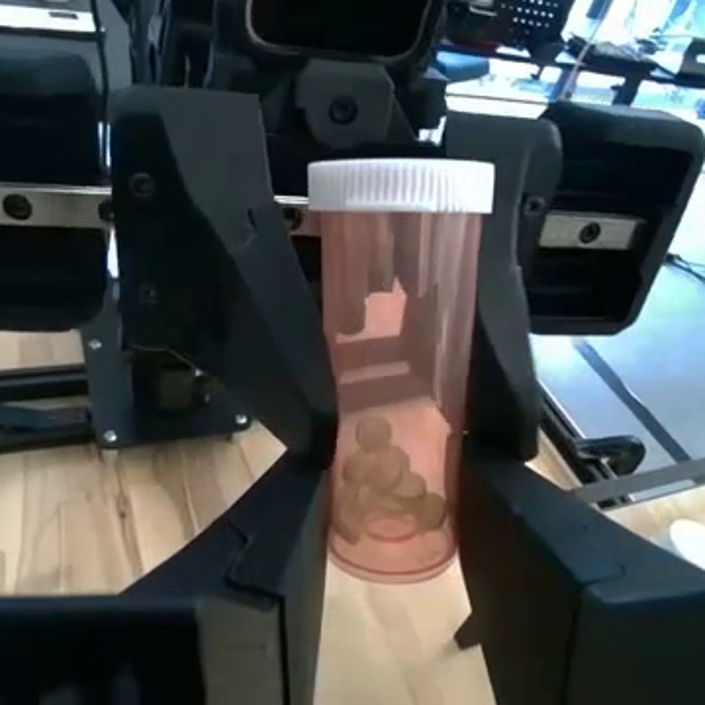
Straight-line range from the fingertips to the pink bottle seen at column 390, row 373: 2.3cm.
